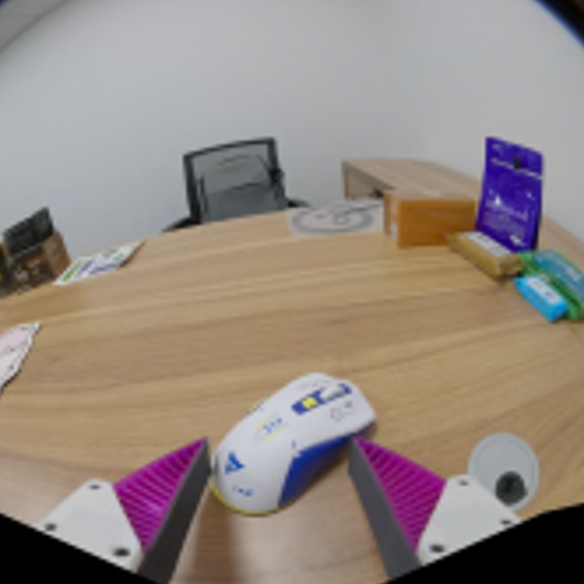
<question>I want to know how far the point at (367, 297) is from the camera. (Unit: m)</question>
<answer>0.3</answer>
<question>Camera-to-point at (65, 212) range? (Unit: m)</question>
<answer>1.6</answer>
<question>Tell me the distance from the viewpoint to the point at (469, 128). (Unit: m)</question>
<answer>1.0</answer>
